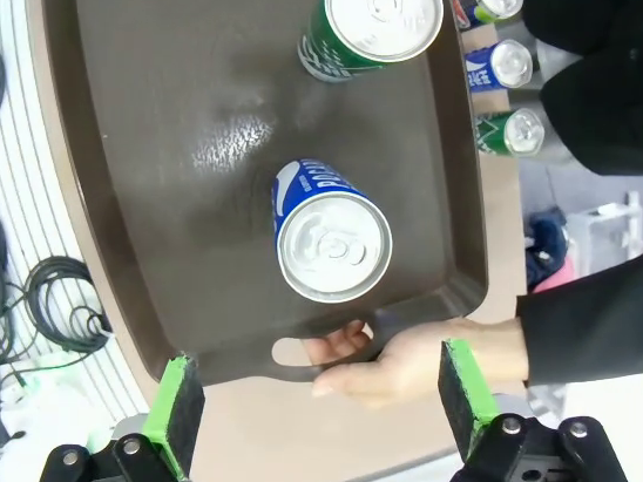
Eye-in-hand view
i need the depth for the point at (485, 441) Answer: It's roughly 88mm from the lens.
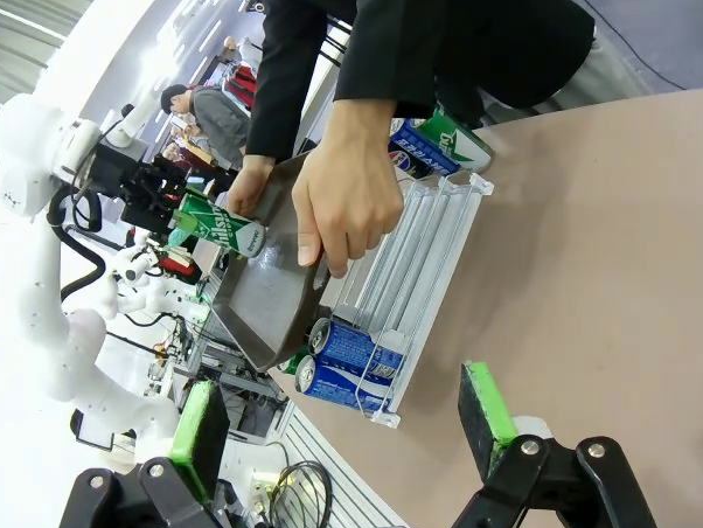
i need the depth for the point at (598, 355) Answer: It's roughly 358mm from the lens.
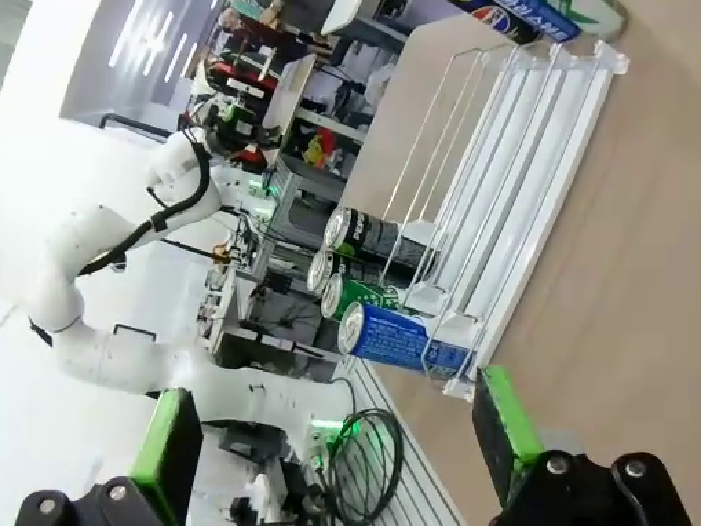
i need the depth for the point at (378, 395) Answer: It's roughly 988mm from the lens.
